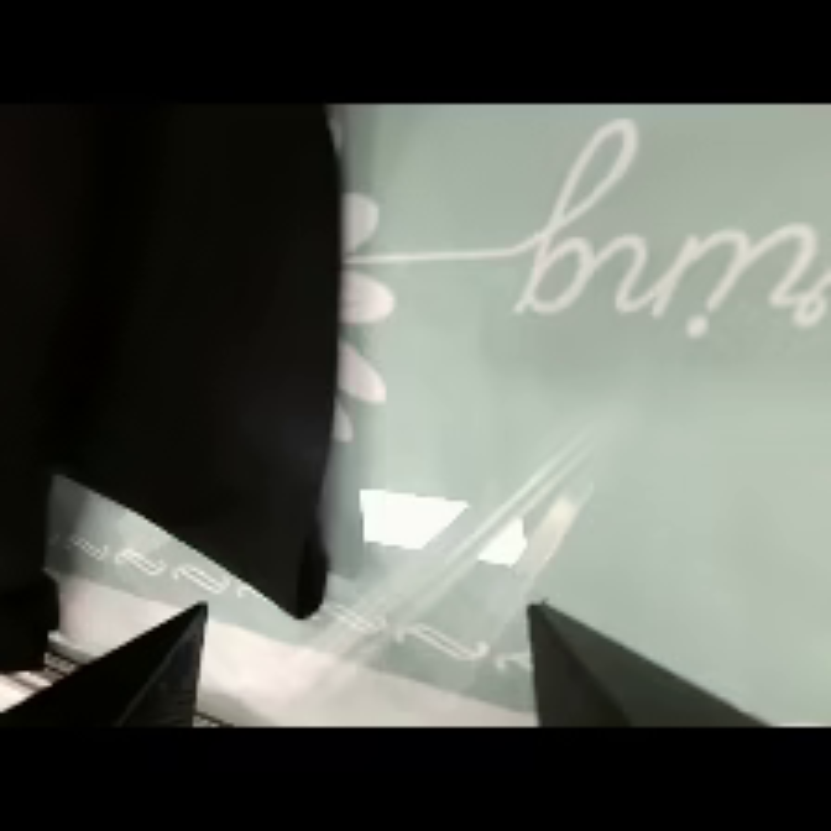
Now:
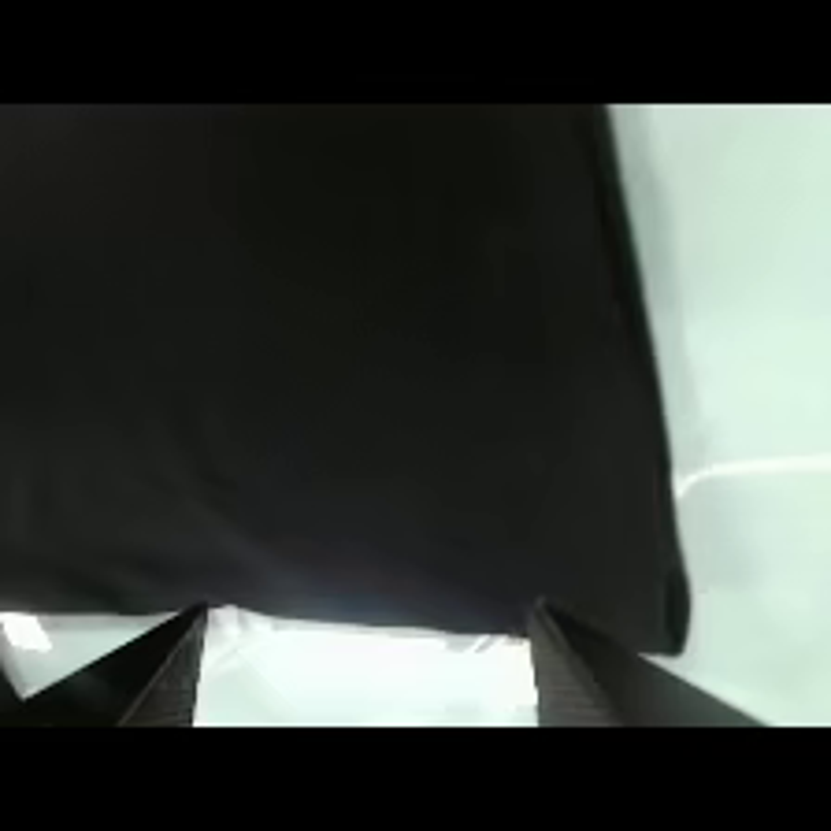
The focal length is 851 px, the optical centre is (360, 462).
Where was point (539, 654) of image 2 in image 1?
on the gripper
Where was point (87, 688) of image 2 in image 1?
on the gripper
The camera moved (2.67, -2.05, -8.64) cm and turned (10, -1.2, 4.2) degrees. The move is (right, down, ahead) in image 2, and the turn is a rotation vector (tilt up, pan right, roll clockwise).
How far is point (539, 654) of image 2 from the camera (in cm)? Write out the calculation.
Match in image 1: it moves with the camera, so can't triangulate
Depth ~ 18.6 cm
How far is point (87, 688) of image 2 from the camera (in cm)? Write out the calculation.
Match in image 1: it moves with the camera, so can't triangulate
Depth ~ 14.4 cm
